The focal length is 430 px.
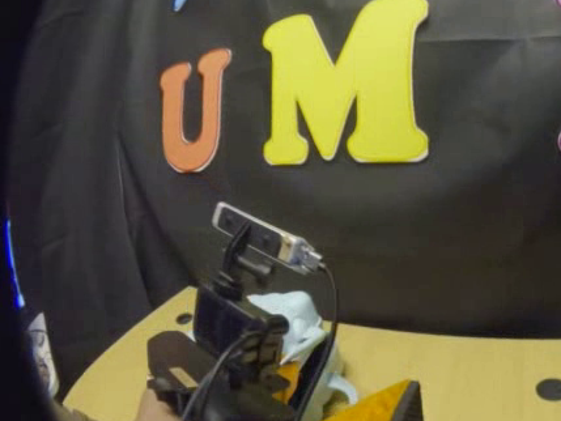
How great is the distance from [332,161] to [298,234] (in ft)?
0.630

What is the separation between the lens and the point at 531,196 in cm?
54.7

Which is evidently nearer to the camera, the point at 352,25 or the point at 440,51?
the point at 440,51

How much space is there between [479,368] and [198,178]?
0.819 m

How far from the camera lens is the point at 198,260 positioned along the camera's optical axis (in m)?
1.148

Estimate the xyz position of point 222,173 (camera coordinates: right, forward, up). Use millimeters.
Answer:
(-147, 1010, 97)

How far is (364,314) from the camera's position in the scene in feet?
2.700

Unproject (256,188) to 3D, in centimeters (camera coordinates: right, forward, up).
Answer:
(-5.4, 92.2, 5.1)

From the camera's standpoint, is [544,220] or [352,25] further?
[352,25]

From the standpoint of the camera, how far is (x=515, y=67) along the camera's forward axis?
0.508 meters

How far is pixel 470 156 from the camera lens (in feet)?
1.919

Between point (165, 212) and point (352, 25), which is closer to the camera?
point (352, 25)

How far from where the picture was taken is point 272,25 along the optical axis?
80.8 cm

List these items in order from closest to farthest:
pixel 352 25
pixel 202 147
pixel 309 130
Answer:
pixel 352 25 → pixel 309 130 → pixel 202 147

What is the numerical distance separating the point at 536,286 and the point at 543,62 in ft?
1.447

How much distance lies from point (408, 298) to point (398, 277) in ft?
0.176

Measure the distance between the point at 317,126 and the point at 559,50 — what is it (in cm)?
45.0

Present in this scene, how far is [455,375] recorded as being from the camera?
0.602 m

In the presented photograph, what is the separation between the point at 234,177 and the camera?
976 mm

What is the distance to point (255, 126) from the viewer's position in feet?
2.941

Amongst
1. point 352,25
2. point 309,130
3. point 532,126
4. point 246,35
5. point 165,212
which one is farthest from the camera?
point 165,212

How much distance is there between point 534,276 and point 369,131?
1.343 ft

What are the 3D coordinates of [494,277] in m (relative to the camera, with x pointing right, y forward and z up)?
(0.365, 0.638, -0.138)
